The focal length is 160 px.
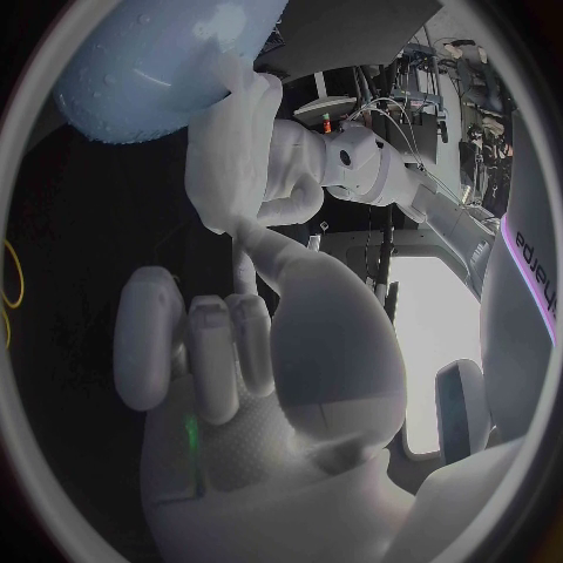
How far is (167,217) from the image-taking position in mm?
524

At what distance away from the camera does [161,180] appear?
0.475 meters

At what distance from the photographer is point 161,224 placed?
0.504 meters

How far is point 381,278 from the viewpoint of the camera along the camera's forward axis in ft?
1.752

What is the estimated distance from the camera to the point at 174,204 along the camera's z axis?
548 millimetres

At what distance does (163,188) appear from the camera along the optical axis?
49.1cm

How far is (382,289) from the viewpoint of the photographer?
20.35 inches

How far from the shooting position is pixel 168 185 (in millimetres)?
508

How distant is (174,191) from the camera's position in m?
0.538
